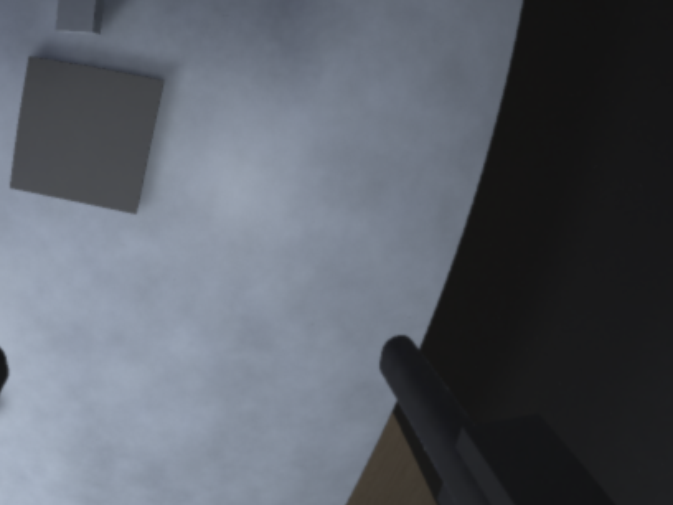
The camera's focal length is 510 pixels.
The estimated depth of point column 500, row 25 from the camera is 33.4 cm.
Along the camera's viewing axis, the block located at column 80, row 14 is 24.4 cm out.
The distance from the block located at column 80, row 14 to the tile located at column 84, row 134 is 7.7 cm.
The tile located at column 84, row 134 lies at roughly 28.4 cm from the camera.
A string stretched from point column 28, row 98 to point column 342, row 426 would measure 35.3 cm.
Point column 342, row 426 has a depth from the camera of 42.6 cm.
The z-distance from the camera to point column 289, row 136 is 32.6 cm.
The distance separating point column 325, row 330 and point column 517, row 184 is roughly 43.0 cm.
